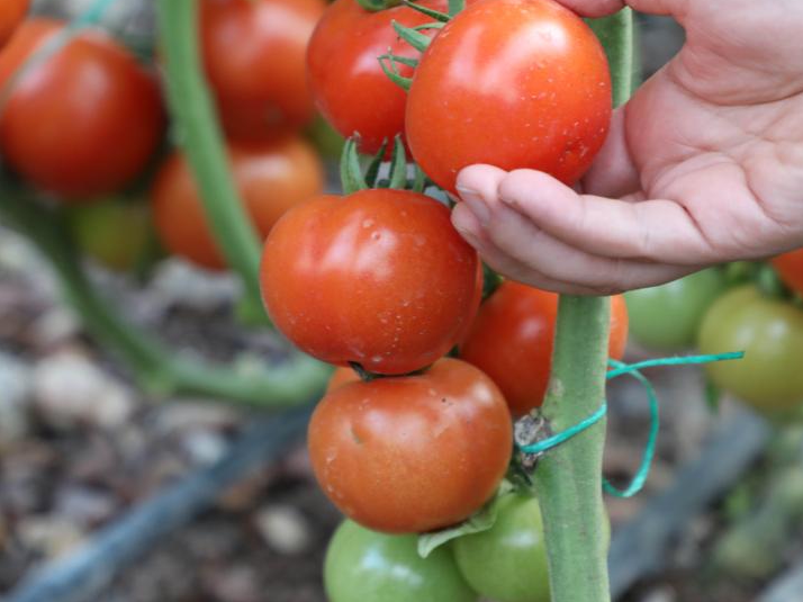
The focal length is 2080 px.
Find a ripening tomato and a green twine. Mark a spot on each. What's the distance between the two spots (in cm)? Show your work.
Ripening tomato: at (370, 278), depth ≈ 60.2 cm
Green twine: at (655, 415), depth ≈ 65.0 cm
Gap across the image ≈ 10.2 cm
Depth gap = 65.0 − 60.2 = 4.8 cm
Total distance = √(gap across the image² + depth gap²) = √(10.2² + 4.8²) = 11.3 cm
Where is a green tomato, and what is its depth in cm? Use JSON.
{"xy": [394, 582], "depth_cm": 65.6}
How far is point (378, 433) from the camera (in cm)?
62.3
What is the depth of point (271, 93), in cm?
89.0
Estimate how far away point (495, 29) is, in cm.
57.7
